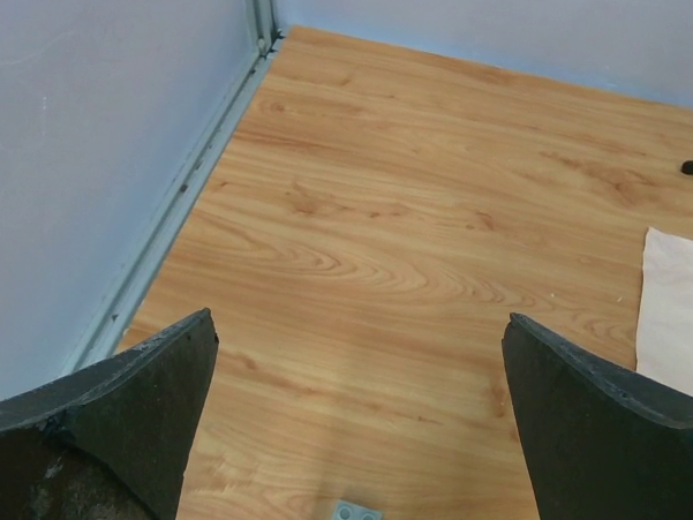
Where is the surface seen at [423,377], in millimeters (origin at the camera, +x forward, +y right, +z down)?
(418, 65, 99)

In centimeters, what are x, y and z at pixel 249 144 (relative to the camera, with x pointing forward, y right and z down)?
(54.8, -10.5, -12.6)

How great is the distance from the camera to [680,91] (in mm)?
583

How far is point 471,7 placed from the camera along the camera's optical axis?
0.579 metres

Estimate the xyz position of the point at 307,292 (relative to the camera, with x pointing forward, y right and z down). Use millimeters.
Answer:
(458, -36, 30)

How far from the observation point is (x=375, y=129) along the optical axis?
563 millimetres

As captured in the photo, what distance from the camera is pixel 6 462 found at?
0.062m

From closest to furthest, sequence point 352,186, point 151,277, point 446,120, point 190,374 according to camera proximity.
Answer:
point 190,374 → point 151,277 → point 352,186 → point 446,120

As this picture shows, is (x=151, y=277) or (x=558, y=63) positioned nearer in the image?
(x=151, y=277)

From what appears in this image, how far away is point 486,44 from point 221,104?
1.097 feet

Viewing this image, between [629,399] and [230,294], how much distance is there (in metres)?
0.403

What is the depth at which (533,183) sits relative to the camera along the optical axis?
20.76 inches

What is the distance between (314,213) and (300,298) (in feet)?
0.309

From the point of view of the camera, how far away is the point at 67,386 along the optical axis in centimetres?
9.0

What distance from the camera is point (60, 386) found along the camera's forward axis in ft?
0.298

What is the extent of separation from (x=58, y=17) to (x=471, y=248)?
386 mm

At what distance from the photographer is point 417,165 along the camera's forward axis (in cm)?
53.7

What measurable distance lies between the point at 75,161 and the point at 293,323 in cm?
22.3

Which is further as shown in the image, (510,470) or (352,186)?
(352,186)

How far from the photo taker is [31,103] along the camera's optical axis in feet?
1.175

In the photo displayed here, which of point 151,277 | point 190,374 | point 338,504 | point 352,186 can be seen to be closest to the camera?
point 190,374

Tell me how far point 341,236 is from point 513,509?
0.904ft

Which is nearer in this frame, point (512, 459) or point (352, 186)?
point (512, 459)
